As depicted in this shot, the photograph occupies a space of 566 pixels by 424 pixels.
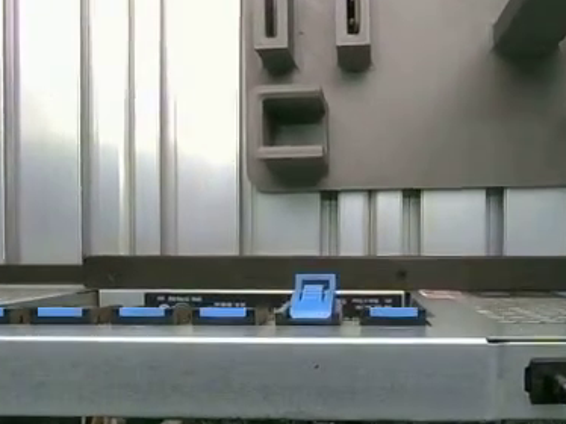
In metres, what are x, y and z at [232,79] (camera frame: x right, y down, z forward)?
(-0.024, -0.065, 0.308)

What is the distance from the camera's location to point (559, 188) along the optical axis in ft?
0.917

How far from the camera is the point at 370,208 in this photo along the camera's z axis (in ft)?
0.956

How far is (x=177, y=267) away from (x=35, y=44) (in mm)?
138

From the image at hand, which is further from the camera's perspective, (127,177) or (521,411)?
(127,177)

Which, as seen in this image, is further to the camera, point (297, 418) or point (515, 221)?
point (515, 221)

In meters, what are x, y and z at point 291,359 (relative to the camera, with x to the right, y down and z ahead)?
(0.002, 0.030, 0.121)

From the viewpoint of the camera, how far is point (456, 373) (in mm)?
116

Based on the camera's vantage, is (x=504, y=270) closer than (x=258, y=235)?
Yes

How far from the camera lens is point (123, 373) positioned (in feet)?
0.412

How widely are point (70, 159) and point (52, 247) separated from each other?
0.045 meters

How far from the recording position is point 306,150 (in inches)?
10.14

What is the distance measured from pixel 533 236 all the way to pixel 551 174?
0.031 metres

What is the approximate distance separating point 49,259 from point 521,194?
0.778ft

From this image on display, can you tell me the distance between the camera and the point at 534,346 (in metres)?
0.116

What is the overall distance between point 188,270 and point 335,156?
0.089 m

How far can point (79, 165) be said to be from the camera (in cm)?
31.4

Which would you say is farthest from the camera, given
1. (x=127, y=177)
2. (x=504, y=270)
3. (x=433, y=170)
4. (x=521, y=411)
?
(x=127, y=177)

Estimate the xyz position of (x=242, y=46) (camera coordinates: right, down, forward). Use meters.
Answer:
(-0.019, -0.082, 0.310)

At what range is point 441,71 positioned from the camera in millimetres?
287

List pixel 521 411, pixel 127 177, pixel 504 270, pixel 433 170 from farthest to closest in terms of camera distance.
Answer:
pixel 127 177 > pixel 433 170 > pixel 504 270 > pixel 521 411

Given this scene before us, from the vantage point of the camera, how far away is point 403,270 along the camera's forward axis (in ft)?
0.890

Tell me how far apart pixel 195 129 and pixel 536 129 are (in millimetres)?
166
